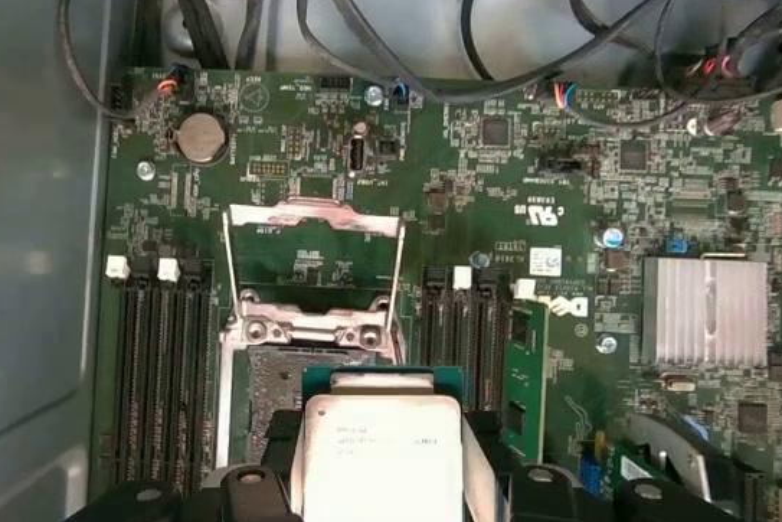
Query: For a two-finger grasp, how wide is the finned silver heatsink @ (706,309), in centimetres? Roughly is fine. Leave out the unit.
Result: 5
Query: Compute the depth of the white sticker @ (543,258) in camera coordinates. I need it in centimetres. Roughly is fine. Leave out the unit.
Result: 24
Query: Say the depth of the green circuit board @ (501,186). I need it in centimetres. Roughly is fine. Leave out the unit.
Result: 24
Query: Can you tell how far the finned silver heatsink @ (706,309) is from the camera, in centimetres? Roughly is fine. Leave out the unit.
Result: 23
